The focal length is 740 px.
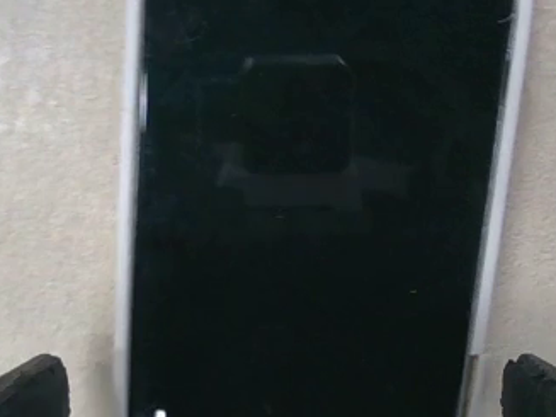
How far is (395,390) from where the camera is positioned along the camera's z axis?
15.1cm

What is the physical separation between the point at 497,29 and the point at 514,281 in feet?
0.174

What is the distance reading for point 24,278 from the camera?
16.0cm

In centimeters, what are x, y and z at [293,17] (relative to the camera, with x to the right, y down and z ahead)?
(0.3, -3.5, 14.2)

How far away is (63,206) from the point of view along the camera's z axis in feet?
0.517

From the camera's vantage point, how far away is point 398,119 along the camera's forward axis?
0.144 m

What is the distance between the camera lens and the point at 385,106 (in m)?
0.144

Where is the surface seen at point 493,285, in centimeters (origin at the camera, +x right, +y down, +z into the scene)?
(4.7, 1.7, 15.9)

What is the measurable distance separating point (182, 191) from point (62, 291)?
3.8 centimetres

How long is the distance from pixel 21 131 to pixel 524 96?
10.4cm

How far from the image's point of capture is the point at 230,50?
5.61 inches

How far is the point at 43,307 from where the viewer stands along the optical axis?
0.526 ft

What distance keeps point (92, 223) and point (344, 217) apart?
0.176 feet

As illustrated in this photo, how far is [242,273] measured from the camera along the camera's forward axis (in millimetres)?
148

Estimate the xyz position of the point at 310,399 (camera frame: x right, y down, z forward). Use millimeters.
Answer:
(7, 40, 151)

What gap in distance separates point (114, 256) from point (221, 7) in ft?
0.183

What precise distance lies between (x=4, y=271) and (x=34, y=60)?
0.146 ft

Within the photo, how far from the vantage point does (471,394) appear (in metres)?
0.162
